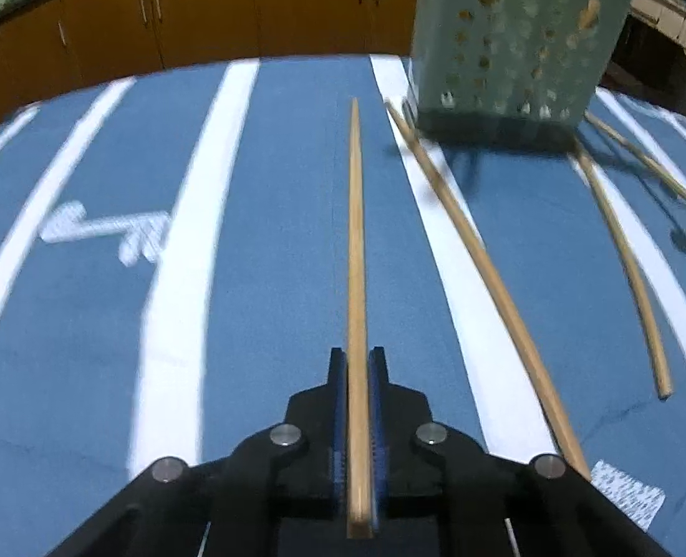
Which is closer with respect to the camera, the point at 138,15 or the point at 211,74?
the point at 211,74

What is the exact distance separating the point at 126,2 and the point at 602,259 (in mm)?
1538

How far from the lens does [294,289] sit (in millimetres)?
167

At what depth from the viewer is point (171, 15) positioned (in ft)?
3.354

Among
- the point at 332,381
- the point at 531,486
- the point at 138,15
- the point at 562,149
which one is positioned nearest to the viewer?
the point at 531,486

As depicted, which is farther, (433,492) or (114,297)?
(114,297)

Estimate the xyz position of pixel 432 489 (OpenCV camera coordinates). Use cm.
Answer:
(1.8, 4.4, 6.9)

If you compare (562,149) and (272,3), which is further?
(272,3)

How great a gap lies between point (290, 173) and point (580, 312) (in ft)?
0.572

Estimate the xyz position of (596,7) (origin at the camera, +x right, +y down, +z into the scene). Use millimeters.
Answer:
(150, -161, 147)

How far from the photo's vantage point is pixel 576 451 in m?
0.116

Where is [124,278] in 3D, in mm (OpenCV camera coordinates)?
(-108, 1, 168)

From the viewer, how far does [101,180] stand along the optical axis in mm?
215

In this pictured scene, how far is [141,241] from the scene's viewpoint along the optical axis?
18.3 centimetres

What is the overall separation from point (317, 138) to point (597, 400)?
0.219 m

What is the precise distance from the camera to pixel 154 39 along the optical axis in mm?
1085

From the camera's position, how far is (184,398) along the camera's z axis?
135 millimetres

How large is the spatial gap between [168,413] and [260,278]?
0.072m

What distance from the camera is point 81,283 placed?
16.5 cm

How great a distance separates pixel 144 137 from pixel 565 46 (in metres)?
0.297

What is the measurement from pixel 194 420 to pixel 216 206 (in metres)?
0.115

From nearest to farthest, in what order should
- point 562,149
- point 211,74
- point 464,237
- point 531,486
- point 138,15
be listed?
point 531,486 → point 464,237 → point 562,149 → point 211,74 → point 138,15

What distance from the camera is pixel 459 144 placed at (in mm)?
241
